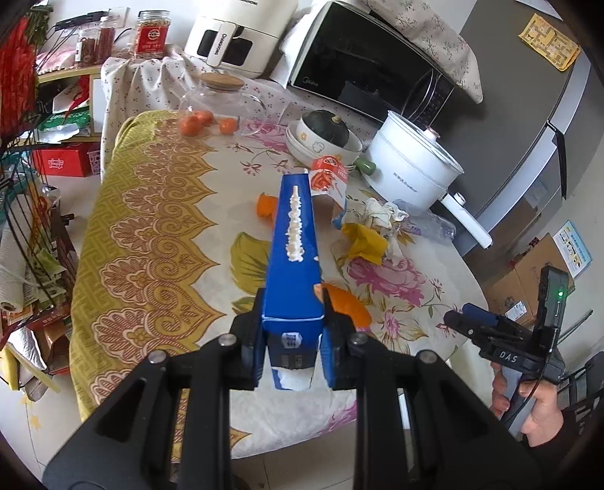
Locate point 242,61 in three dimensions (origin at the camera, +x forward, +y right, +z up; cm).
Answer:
(44.0, -12.1, 43.1)

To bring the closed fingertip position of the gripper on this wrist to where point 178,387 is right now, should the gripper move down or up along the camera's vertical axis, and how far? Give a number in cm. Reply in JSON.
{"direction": "down", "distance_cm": 1.9}

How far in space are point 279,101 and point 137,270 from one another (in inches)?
19.41

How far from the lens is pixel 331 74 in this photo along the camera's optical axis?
1.440 ft

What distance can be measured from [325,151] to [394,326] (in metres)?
0.33

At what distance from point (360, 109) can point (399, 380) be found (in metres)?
0.63

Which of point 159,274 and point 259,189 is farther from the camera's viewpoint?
point 259,189

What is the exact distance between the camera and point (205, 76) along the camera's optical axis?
1.020ft

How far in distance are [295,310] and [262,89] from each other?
54.9 cm

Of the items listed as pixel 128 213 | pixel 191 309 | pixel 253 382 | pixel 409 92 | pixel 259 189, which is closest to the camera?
pixel 253 382

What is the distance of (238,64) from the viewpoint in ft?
1.45

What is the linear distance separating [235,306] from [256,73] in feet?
1.87

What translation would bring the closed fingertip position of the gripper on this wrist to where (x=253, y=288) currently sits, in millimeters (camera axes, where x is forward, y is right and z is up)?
(115, -42, -21)

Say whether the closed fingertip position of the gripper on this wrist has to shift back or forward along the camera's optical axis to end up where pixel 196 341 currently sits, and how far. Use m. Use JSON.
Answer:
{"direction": "forward", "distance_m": 0.054}

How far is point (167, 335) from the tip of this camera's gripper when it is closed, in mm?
134

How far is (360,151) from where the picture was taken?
1.467 feet

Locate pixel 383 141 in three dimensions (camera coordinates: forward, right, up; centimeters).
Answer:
(45.3, 20.1, 21.0)

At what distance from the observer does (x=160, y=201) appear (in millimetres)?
267

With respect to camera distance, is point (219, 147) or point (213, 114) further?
point (213, 114)

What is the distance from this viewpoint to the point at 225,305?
0.724 feet

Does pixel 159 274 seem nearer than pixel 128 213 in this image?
Yes

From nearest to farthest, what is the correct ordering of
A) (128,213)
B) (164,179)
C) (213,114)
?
(128,213)
(164,179)
(213,114)

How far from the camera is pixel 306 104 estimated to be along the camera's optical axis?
0.52 metres

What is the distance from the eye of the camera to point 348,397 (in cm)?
19.6

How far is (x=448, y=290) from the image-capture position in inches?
15.31

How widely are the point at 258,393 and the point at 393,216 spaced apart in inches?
12.26

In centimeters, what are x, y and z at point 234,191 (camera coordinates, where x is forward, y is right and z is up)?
(33.4, -8.6, 6.8)
